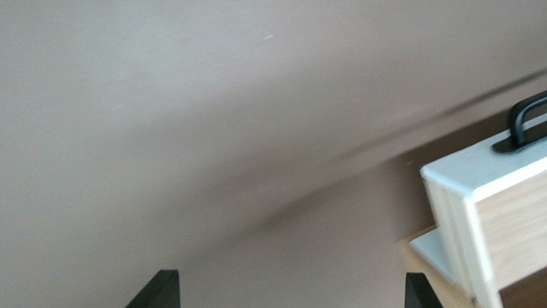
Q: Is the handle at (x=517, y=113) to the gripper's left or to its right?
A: right
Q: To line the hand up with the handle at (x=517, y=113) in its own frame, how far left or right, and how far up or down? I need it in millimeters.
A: 195 right, 65 up
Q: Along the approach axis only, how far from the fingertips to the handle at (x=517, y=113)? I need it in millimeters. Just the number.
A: 196
